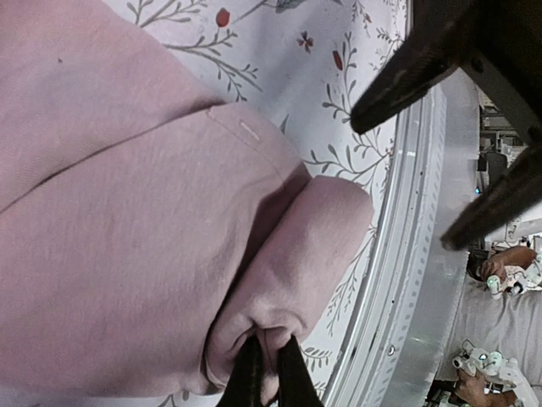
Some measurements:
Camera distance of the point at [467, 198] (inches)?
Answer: Approx. 17.8 inches
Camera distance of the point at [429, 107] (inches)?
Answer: Approx. 9.6 inches
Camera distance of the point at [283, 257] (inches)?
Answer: Approx. 3.4 inches
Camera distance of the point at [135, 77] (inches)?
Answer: Approx. 2.4 inches
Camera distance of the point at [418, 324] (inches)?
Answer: Approx. 10.9 inches
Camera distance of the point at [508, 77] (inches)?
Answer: Approx. 3.2 inches
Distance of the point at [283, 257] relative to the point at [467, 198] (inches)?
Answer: Approx. 20.5 inches
